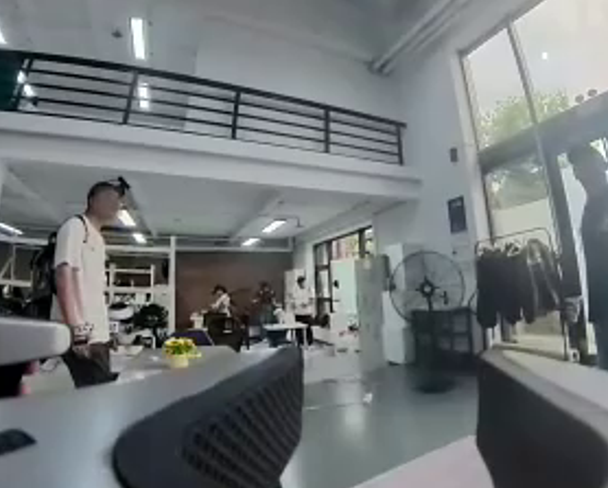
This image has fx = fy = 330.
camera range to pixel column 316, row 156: 4.104 m
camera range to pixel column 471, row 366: 3.617 m
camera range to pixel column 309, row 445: 2.373 m
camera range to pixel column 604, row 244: 1.156 m
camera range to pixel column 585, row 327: 2.586 m
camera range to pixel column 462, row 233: 3.864 m
